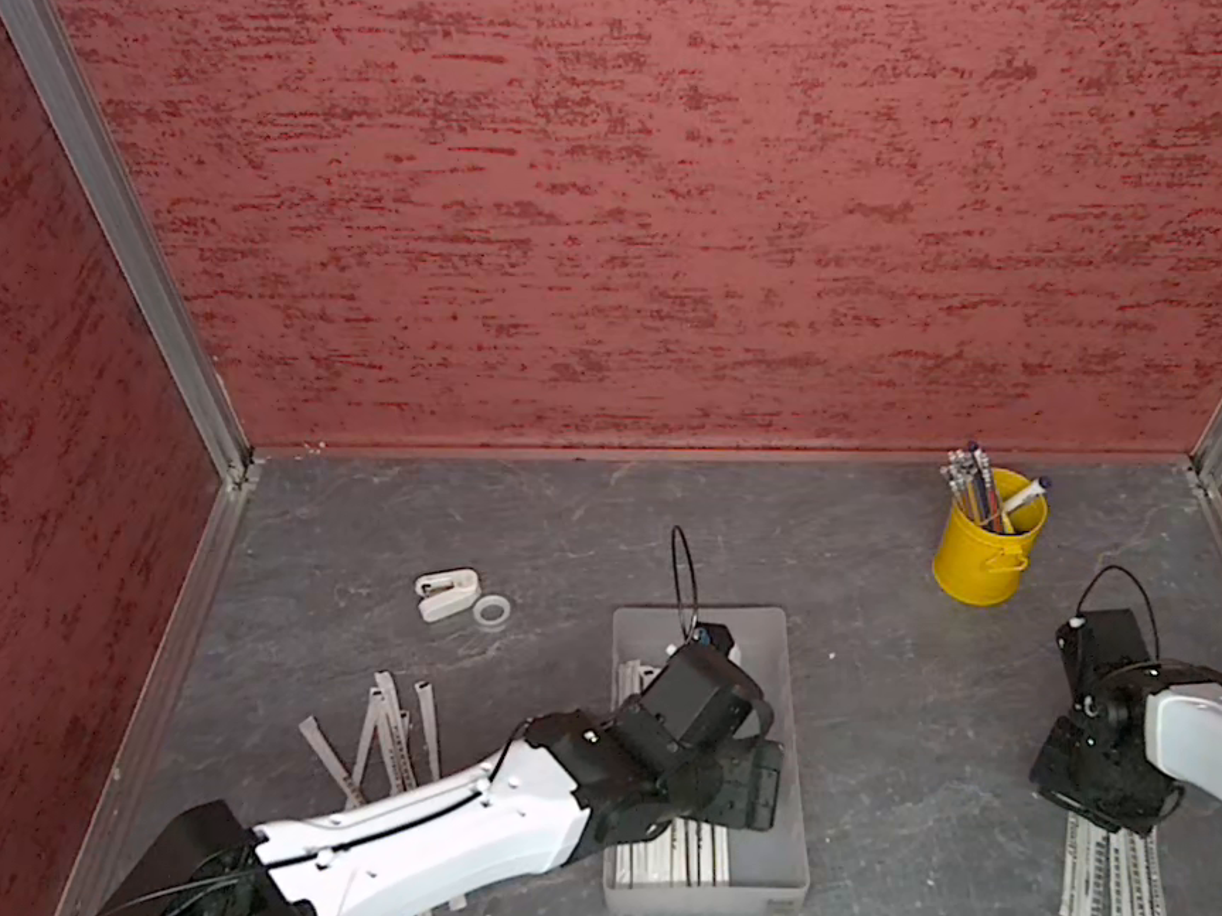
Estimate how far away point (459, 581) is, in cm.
108.5
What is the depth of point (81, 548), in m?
0.973
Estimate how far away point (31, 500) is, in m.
0.883
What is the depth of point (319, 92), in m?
0.922
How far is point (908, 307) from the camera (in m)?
1.108
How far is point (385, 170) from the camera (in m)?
0.986
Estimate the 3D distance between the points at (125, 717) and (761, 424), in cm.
76.5
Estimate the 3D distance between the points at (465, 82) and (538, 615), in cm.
51.9
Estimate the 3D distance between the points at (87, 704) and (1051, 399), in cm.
108.1
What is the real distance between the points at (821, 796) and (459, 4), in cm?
76.5
